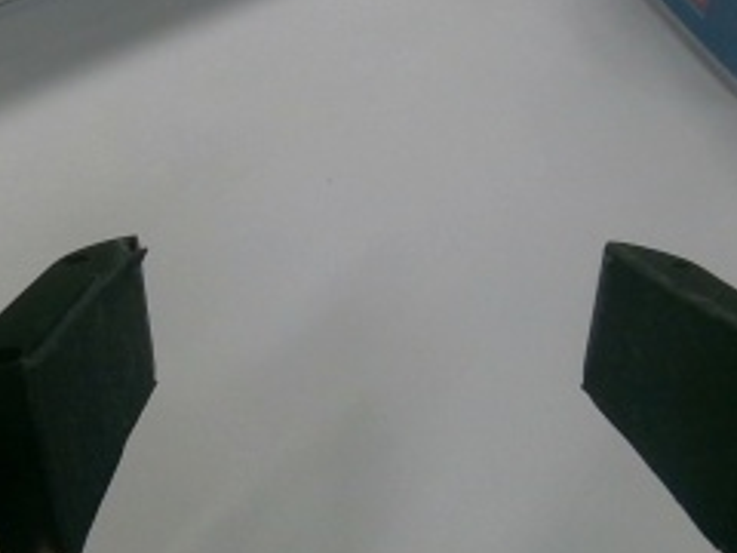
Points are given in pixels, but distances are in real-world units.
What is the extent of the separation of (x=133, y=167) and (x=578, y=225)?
14.8 cm

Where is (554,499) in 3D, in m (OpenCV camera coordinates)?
(0.049, 0.059, 0.178)

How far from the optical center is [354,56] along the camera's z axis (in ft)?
0.83

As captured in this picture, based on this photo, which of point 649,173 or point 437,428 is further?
point 649,173

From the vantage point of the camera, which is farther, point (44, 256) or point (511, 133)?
point (511, 133)

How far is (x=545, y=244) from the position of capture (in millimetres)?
224

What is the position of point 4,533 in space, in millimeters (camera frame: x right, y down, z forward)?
(-43, 30, 74)

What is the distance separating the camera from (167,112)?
0.731 feet

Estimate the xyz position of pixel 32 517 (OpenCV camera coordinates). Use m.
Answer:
(-0.039, 0.028, 0.074)

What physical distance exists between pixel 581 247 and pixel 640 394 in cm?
13.3

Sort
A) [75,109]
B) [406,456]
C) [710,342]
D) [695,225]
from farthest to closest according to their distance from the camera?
[695,225] → [75,109] → [406,456] → [710,342]

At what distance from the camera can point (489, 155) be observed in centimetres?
24.1

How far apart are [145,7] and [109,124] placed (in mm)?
60

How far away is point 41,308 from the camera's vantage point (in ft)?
0.26

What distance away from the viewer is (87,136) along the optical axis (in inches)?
8.29

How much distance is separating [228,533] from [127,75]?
0.16 metres

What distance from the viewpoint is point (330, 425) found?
6.94 inches

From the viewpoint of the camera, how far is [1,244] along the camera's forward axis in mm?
185

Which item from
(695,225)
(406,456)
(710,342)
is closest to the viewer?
(710,342)

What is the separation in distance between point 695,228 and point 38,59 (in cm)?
23.5

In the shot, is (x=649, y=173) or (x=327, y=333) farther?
(x=649, y=173)

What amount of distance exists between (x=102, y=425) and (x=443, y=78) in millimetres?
205

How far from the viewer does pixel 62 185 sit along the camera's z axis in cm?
19.9
